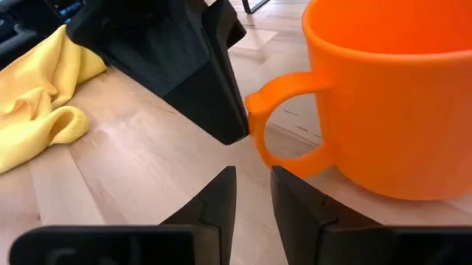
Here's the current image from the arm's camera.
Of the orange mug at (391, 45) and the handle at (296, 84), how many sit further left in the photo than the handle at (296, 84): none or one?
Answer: none
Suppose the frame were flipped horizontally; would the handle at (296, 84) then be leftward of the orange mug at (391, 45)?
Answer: no
